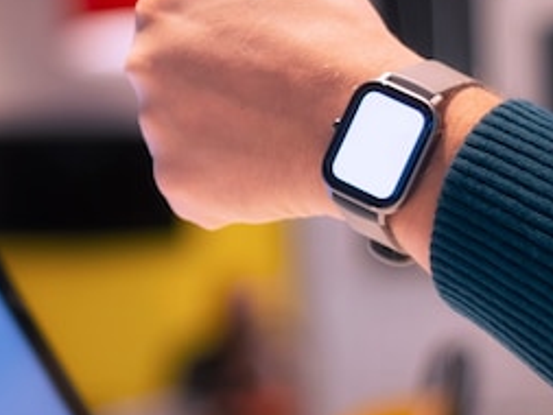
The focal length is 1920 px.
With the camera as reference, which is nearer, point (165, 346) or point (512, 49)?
point (512, 49)

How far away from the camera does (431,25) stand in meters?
4.28

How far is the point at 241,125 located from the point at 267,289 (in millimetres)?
9565

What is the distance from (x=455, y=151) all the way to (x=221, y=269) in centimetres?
972

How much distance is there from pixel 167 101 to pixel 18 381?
1.13 ft

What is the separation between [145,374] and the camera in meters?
10.5

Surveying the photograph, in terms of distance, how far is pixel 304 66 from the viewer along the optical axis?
1062mm

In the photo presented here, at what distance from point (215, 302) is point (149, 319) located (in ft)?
1.98

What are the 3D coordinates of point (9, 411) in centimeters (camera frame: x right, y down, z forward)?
(-19, 14, 135)

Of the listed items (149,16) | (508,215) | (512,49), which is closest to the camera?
(508,215)

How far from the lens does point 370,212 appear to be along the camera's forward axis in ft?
3.39

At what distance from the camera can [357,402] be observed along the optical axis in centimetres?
428

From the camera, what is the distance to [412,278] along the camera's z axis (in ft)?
14.3

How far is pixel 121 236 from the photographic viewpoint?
409 inches

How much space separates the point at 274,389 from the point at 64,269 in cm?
232

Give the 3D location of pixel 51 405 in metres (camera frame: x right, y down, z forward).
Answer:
(-0.16, 0.14, 1.40)

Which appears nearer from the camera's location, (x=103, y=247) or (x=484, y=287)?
(x=484, y=287)

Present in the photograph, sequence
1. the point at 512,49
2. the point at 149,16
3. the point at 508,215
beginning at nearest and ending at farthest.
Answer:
the point at 508,215, the point at 149,16, the point at 512,49

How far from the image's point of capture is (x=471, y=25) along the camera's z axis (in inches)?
169

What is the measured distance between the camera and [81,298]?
10260 mm

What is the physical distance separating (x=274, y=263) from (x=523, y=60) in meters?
6.83

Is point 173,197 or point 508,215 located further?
point 173,197

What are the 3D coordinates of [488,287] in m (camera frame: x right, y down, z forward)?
(0.11, 0.04, 0.98)
